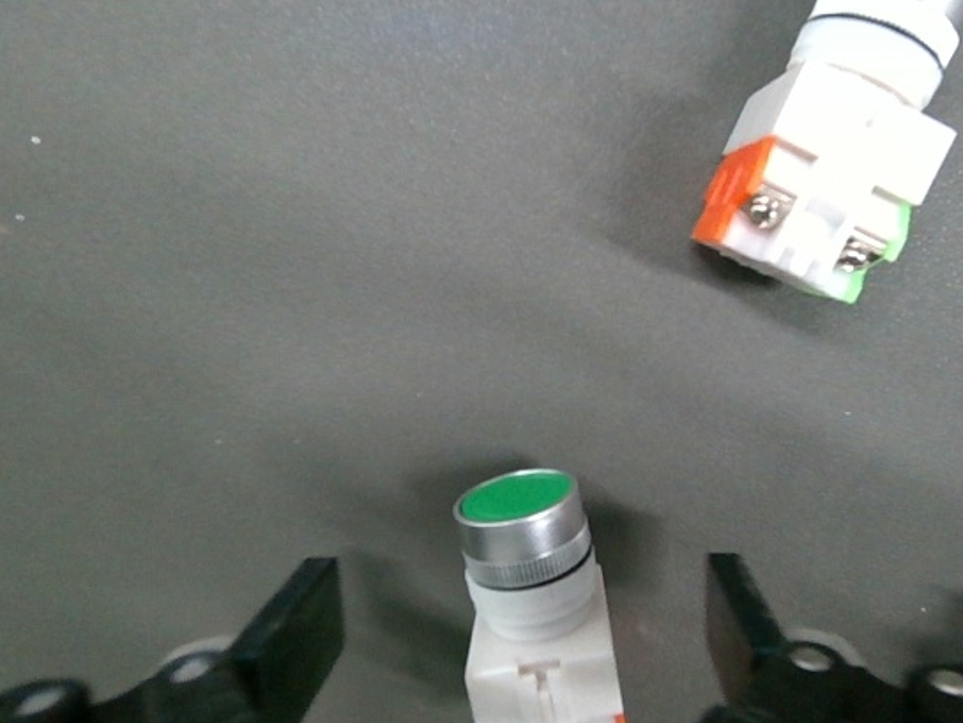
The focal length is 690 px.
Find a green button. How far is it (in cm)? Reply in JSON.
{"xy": [522, 494], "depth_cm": 14.6}
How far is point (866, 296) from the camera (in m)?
0.159
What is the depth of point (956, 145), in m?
0.153
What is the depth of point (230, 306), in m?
0.155
